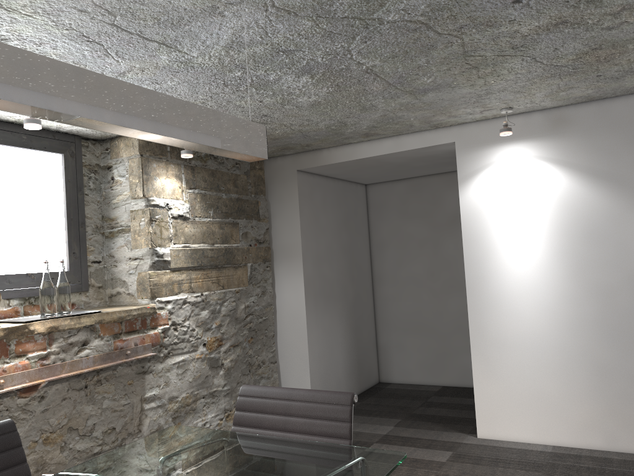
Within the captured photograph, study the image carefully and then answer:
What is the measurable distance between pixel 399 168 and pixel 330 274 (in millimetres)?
1101

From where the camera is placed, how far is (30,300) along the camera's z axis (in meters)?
3.08

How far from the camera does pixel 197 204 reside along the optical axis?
3789 mm

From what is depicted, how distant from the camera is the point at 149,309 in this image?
10.8 feet

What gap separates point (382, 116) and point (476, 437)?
225 cm

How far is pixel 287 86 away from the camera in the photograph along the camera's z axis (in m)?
2.73

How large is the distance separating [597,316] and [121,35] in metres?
3.06

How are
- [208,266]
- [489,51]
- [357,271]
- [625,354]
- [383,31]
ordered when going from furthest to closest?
1. [357,271]
2. [208,266]
3. [625,354]
4. [489,51]
5. [383,31]

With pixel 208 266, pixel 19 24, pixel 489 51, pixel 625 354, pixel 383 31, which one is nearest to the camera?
pixel 19 24

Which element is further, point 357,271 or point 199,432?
point 357,271

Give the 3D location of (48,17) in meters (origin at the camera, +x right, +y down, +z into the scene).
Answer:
(-0.90, -0.74, 1.84)

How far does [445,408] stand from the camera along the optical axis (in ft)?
14.8

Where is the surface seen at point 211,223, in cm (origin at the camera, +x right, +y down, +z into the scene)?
(-75, -10, 390)

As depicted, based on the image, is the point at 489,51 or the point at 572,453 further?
the point at 572,453

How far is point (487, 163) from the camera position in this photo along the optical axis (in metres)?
3.71

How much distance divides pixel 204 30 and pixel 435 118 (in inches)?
77.5

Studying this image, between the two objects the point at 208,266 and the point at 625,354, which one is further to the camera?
the point at 208,266

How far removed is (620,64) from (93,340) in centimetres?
307

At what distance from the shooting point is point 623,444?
331cm

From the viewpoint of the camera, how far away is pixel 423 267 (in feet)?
17.5

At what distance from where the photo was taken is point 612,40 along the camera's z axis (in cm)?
240

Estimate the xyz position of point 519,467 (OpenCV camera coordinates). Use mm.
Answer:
(1175, 1333, 3191)

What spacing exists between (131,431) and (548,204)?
2.89 meters
